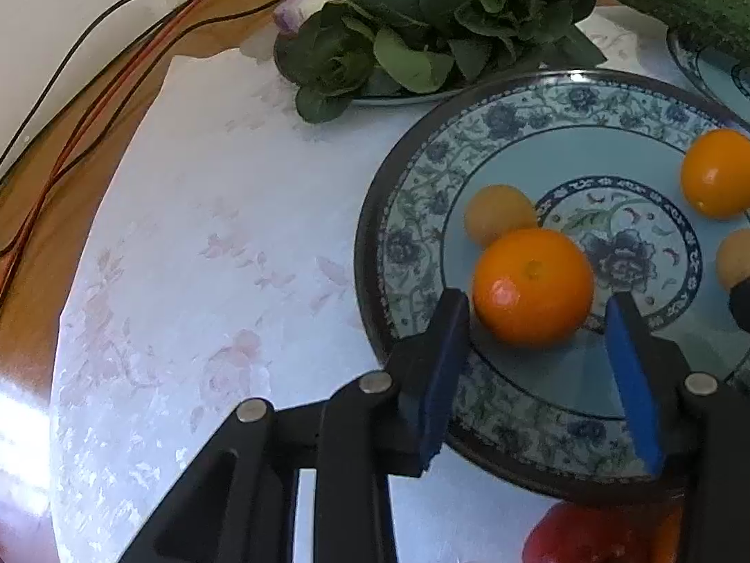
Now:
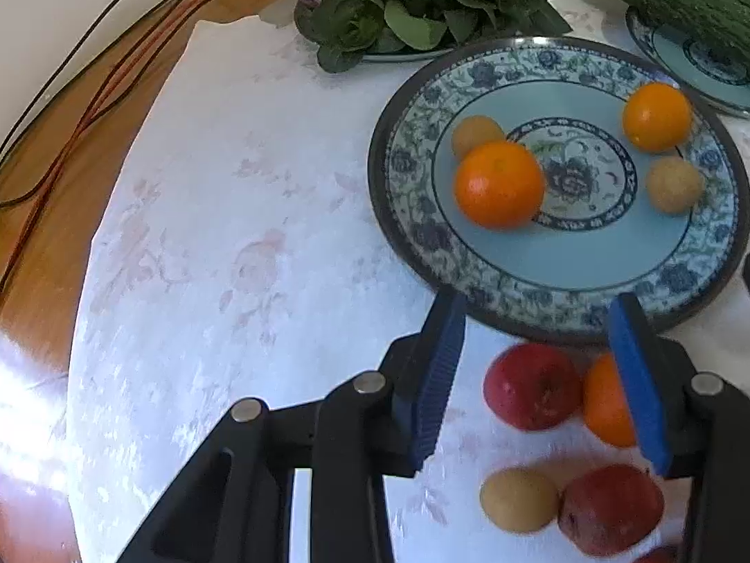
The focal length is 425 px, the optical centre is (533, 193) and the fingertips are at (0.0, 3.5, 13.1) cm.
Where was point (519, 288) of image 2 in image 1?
[563, 421]
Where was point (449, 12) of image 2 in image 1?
[455, 42]
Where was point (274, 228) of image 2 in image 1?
[247, 329]
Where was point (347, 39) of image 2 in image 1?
[331, 79]
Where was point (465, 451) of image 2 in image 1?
out of view
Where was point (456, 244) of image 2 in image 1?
[477, 364]
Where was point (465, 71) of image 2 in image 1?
[478, 118]
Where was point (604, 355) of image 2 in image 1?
[670, 503]
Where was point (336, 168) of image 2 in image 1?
[320, 251]
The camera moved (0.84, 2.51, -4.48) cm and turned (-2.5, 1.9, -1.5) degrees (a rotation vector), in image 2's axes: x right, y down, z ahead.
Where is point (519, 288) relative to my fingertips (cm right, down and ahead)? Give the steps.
Same point in image 1: (563, 421)
Lens distortion: too large to triangulate
Depth by eye: about 15.7 cm
Right of the camera = (x - centre x) * depth / focal length = (519 - 533) * 15.7 / 425 = -0.5 cm
Down from the camera = (y - centre y) * depth / focal length = (288 - 193) * 15.7 / 425 = 3.5 cm
Offset = (right, down, depth) - fingertips = (-0.5, 3.5, 15.7) - (0.0, 3.5, 13.1) = (-0.5, 0.0, 2.6) cm
Would the fingertips close on that exact spot? no
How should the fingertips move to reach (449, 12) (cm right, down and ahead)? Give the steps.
Same point in image 1: (455, 42)
Lens distortion: too large to triangulate
Depth by eye: about 21.8 cm
Right of the camera: about -4.7 cm
Down from the camera: about -10.0 cm
Offset = (right, down, depth) - fingertips = (-4.7, -10.0, 21.8) - (0.0, 3.5, 13.1) = (-4.7, -13.5, 8.7) cm
Would the fingertips close on that exact spot? no
